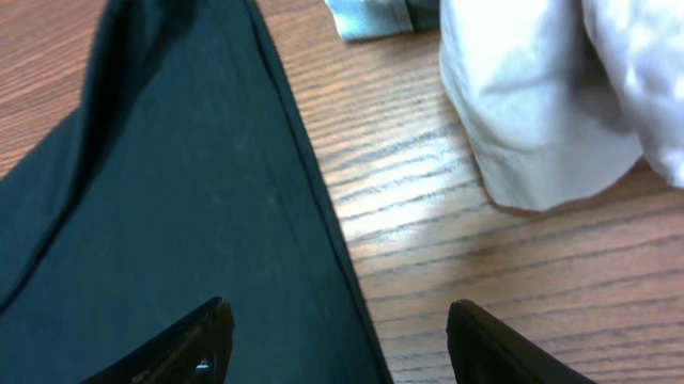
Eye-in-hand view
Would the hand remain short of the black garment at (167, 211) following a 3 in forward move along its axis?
Yep

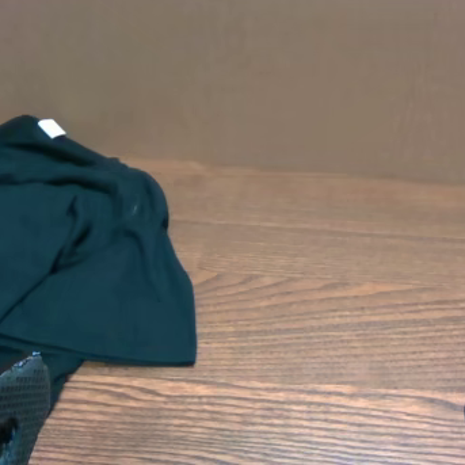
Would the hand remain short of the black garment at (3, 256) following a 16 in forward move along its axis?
Nope

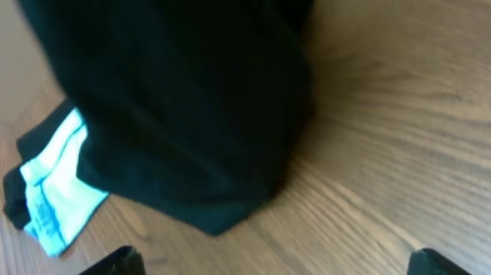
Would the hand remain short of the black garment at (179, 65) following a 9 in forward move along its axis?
Nope

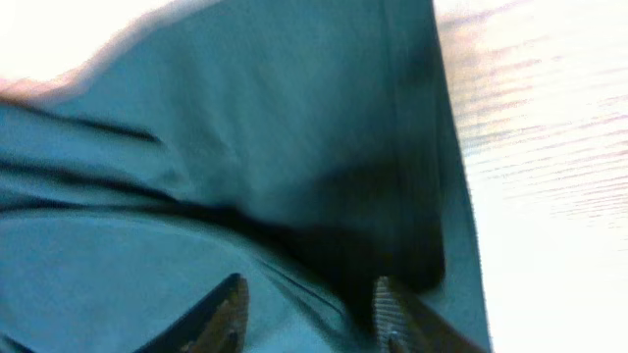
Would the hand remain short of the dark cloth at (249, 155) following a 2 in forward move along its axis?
Yep

